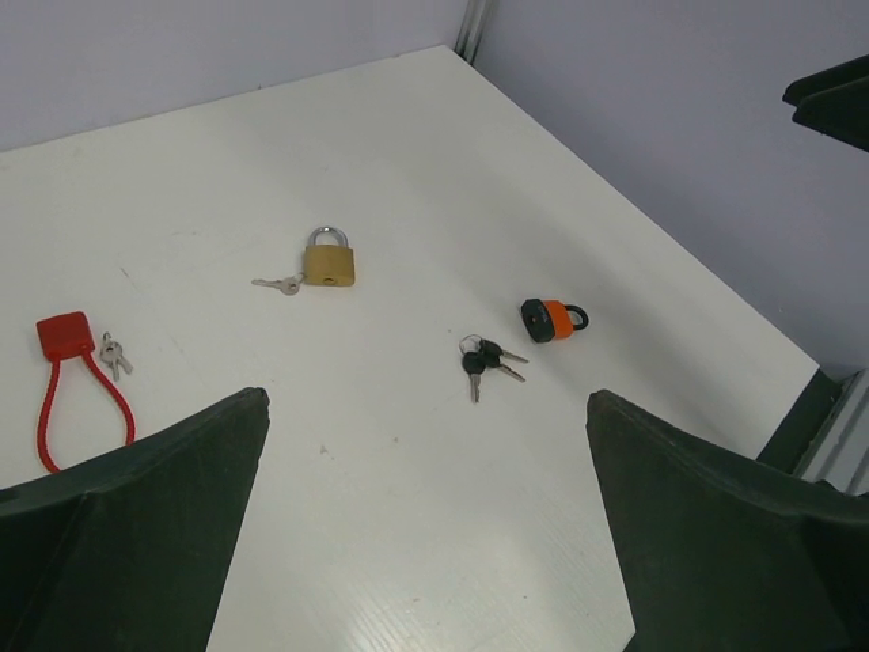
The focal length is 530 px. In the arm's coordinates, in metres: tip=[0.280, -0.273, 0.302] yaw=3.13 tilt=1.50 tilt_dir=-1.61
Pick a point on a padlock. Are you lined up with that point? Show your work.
Padlock: pixel (327, 265)
Where the gripper would land, going straight down: (326, 586)
Offset right in the picture ≈ -0.033 m
Offset up in the picture ≈ 0.283 m
Picture right, in the arm's axes = (cos(yaw), sin(yaw)) = (cos(3.13), sin(3.13)) = (-1.000, 0.012)
Picture up, in the arm's axes = (-sin(yaw), cos(yaw)) = (-0.012, -1.000)
Move = offset right * picture right + offset up * picture up = -0.033 * (-1.000, 0.012) + 0.283 * (-0.012, -1.000) = (0.030, -0.283) m
Goal = tip + move = (0.280, -0.273) + (0.030, -0.283) = (0.310, -0.556) m
Length of the move = sqrt(0.030^2 + (-0.283)^2) = 0.285 m
Lined up (within 0.02 m)? 0.285 >= 0.02, so no
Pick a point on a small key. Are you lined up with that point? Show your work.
Small key: pixel (471, 360)
Where the gripper would land, going straight down: (326, 586)
Offset right in the picture ≈ 0.114 m
Offset up in the picture ≈ 0.202 m
Picture right, in the arm's axes = (cos(yaw), sin(yaw)) = (cos(3.13), sin(3.13)) = (-1.000, 0.012)
Picture up, in the arm's axes = (-sin(yaw), cos(yaw)) = (-0.012, -1.000)
Move = offset right * picture right + offset up * picture up = 0.114 * (-1.000, 0.012) + 0.202 * (-0.012, -1.000) = (-0.116, -0.201) m
Goal = tip + move = (0.280, -0.273) + (-0.116, -0.201) = (0.164, -0.474) m
Length of the move = sqrt((-0.116)^2 + (-0.201)^2) = 0.232 m
Lined up (within 0.02 m)? 0.232 >= 0.02, so no
